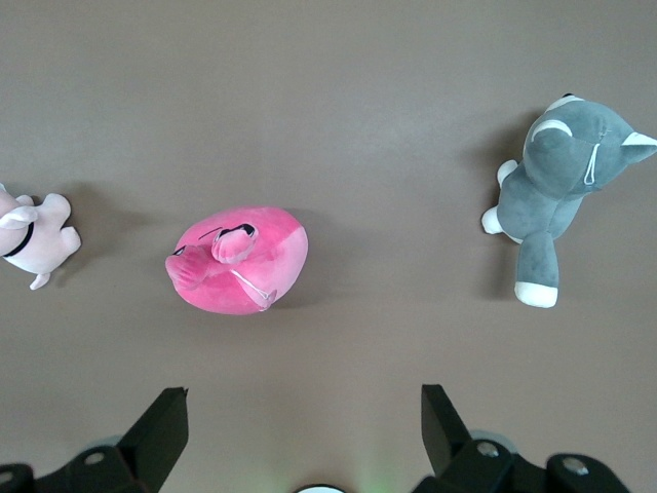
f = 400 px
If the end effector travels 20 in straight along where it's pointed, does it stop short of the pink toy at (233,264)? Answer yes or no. No.
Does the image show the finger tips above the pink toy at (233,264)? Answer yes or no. No.
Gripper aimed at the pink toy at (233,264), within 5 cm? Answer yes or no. No.
